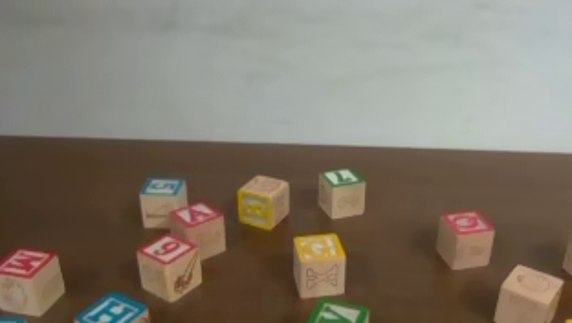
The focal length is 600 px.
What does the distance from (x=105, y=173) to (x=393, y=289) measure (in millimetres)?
315

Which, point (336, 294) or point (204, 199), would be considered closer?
point (336, 294)

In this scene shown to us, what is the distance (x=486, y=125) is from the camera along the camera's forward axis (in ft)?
2.027

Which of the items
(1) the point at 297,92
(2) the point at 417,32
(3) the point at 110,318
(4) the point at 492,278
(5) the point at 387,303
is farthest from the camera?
(1) the point at 297,92

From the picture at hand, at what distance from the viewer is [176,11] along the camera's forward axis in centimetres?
60.7

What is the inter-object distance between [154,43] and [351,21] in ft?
0.650

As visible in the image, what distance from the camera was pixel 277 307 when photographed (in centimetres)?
38.8

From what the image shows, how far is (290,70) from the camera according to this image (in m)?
0.619

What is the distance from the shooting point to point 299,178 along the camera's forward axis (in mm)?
567

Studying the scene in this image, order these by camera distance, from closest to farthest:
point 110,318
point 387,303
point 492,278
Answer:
point 110,318, point 387,303, point 492,278

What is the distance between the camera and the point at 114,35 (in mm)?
624

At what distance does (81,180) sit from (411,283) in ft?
1.087

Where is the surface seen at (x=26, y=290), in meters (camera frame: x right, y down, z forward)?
(-0.164, 0.082, 0.381)

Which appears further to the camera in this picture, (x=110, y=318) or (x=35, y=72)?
(x=35, y=72)

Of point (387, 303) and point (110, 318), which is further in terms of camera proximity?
point (387, 303)

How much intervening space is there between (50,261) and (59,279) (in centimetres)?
1.7

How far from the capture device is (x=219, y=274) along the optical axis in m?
0.428

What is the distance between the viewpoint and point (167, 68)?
2.075 ft

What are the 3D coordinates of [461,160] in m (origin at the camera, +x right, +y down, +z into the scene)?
(0.179, 0.000, 0.601)

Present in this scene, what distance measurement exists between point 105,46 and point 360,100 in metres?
0.265

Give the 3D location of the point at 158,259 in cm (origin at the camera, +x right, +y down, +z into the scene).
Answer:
(-8.3, 6.5, 39.5)

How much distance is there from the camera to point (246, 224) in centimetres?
49.2

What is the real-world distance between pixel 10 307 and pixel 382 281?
0.249 m
